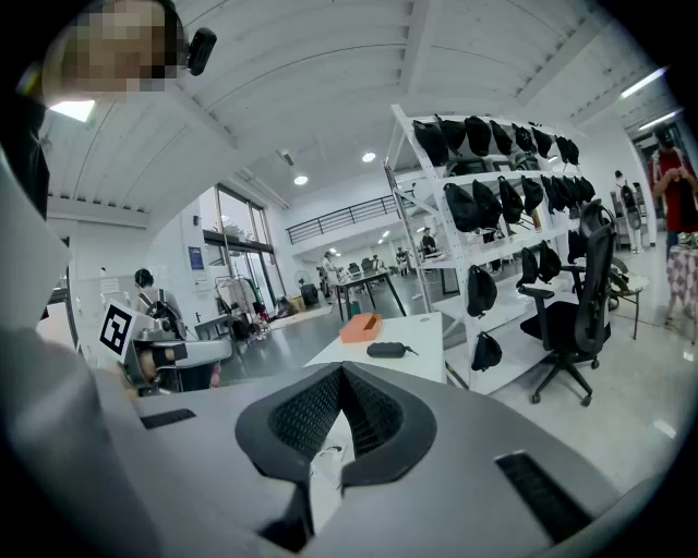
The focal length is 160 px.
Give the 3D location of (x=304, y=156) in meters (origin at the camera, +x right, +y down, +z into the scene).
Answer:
(-1.269, -3.781, 4.341)

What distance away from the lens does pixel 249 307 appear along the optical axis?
3293 mm

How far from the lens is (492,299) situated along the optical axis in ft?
2.060

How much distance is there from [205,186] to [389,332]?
251.7 centimetres

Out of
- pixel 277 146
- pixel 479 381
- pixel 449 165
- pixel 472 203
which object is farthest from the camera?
pixel 277 146

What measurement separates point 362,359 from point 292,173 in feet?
19.962

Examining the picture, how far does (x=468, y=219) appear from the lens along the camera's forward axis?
2.088ft

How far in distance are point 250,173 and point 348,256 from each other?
4310 millimetres

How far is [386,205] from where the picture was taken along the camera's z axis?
5.810 meters

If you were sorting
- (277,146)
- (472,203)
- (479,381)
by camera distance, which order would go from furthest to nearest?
(277,146) > (479,381) > (472,203)

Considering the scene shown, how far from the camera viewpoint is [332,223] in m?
6.035

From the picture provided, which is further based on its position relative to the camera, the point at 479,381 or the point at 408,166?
the point at 408,166

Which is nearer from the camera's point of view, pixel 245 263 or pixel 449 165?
pixel 449 165

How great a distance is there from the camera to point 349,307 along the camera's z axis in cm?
186.7

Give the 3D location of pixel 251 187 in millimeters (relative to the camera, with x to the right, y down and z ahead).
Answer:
(-3145, -3012, 4645)

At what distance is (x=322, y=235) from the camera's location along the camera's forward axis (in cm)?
599.9

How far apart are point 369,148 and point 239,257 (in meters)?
5.265

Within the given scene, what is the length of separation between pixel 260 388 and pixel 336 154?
19.938 ft

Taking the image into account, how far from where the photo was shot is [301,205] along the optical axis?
19.892 ft

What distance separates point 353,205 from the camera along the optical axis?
5.894 meters

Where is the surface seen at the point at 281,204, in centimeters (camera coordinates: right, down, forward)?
(-254.6, -294.9, 600.1)

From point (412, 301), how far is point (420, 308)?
1.558 feet

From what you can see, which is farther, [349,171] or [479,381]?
[349,171]
